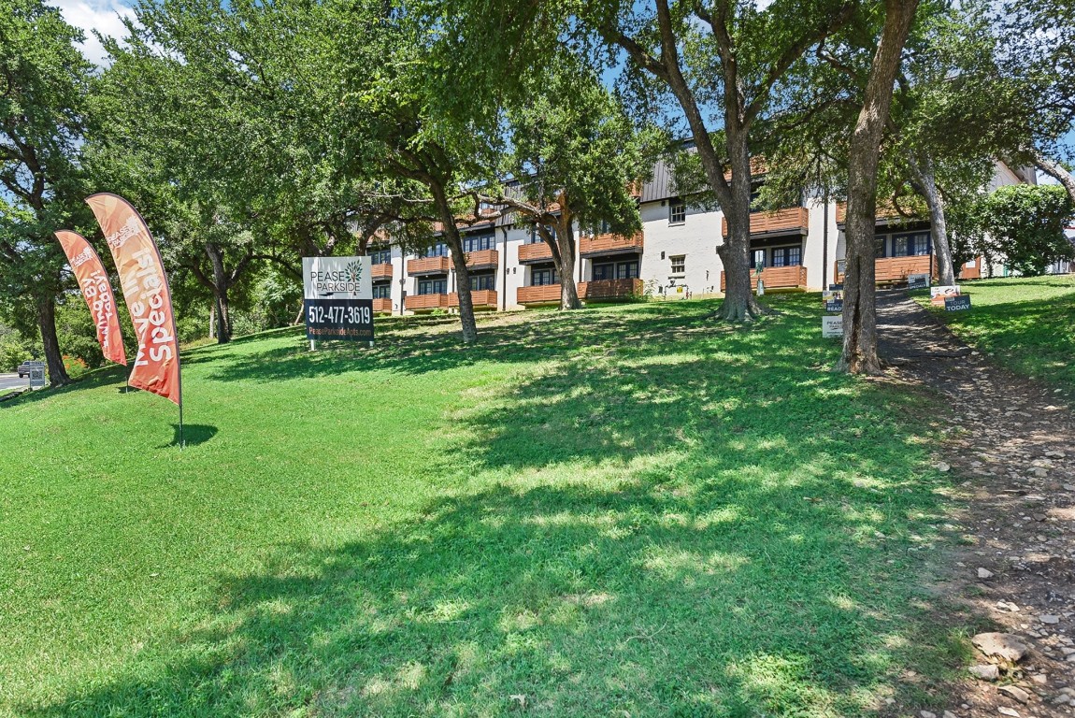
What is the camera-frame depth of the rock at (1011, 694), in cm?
236.3
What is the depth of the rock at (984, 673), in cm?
248.0
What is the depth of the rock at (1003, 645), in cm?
261.3
